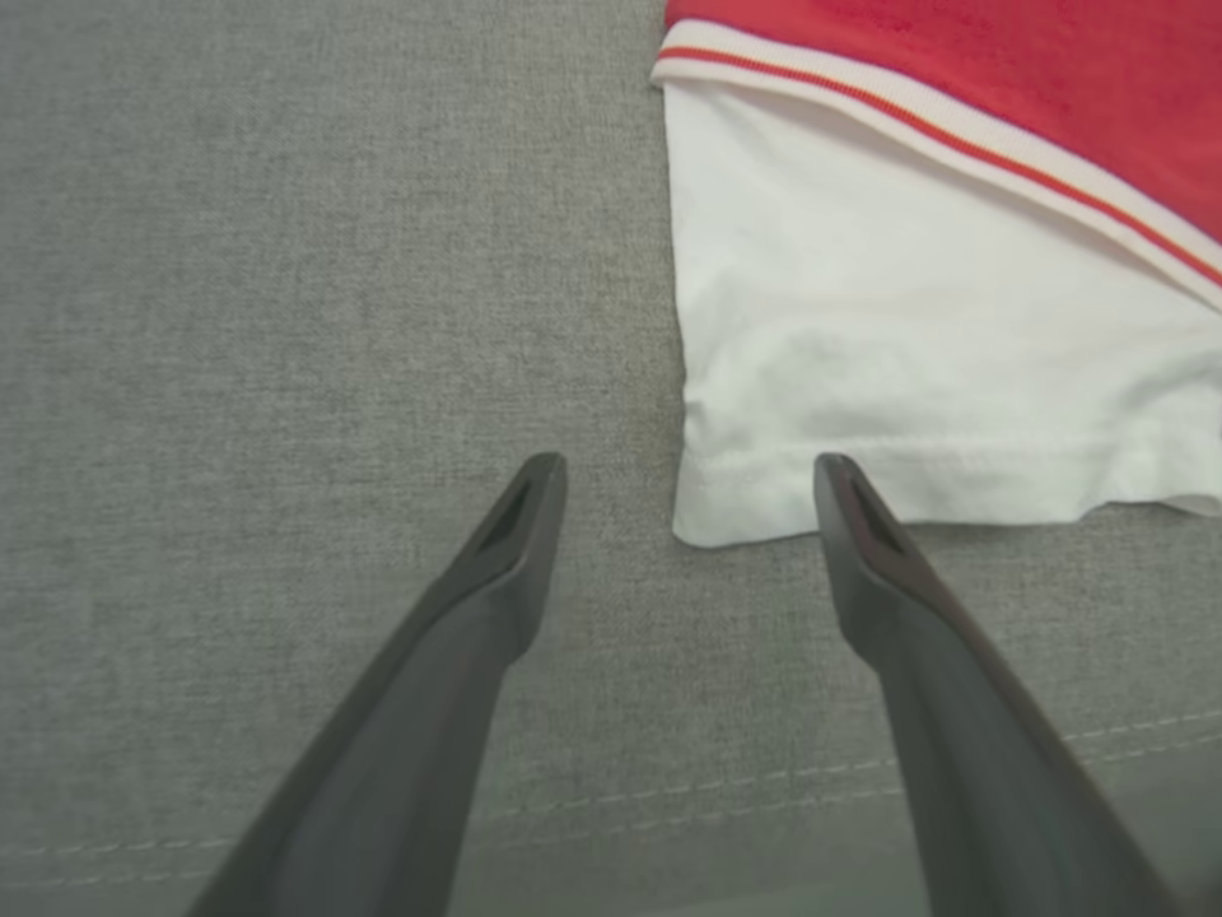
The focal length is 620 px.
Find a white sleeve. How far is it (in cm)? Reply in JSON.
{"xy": [937, 344], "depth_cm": 12.6}
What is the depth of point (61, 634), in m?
0.107
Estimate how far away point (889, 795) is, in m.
0.126
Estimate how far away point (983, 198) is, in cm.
14.5
